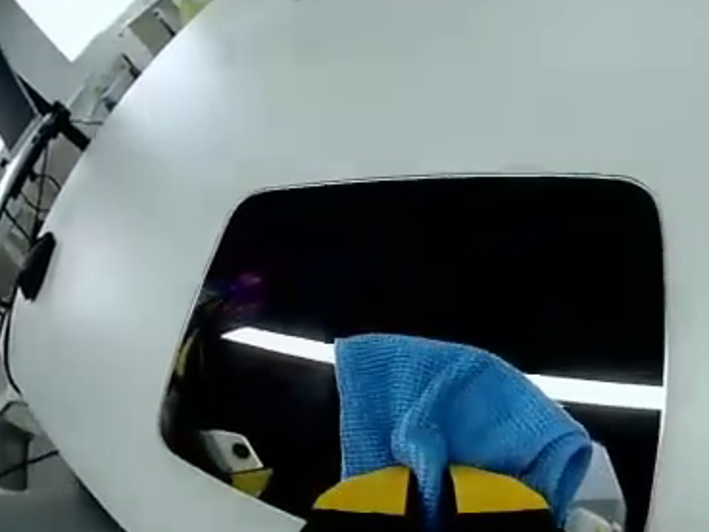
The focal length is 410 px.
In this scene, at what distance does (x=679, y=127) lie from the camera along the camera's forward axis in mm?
142

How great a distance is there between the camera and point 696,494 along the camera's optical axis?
0.266 feet

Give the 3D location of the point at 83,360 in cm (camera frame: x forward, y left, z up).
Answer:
(28.2, 23.4, -7.4)

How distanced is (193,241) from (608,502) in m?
0.272

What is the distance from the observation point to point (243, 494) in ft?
0.516

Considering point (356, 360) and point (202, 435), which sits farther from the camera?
point (202, 435)

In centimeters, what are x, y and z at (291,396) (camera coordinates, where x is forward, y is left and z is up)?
(16.7, 2.8, -5.6)

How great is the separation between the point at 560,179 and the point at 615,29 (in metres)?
0.149

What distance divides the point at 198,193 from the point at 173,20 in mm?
4659

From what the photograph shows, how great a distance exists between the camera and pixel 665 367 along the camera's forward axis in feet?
0.338

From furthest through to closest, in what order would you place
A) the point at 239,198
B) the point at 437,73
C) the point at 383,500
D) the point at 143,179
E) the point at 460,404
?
the point at 143,179 > the point at 239,198 > the point at 437,73 > the point at 460,404 > the point at 383,500

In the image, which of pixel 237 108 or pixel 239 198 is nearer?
pixel 239 198

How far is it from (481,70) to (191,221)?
221mm

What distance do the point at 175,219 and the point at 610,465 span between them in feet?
1.016

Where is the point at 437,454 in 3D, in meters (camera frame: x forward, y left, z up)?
(0.100, -0.022, -0.051)

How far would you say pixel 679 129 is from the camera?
0.141 metres

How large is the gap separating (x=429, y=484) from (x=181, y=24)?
16.094ft

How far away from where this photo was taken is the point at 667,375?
0.342ft

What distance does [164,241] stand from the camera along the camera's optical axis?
0.941 ft

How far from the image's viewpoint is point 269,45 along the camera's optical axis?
393 mm

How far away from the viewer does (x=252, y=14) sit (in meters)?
0.514

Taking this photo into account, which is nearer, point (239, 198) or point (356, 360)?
point (356, 360)

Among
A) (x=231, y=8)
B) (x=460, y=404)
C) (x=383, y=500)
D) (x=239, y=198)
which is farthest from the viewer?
(x=231, y=8)
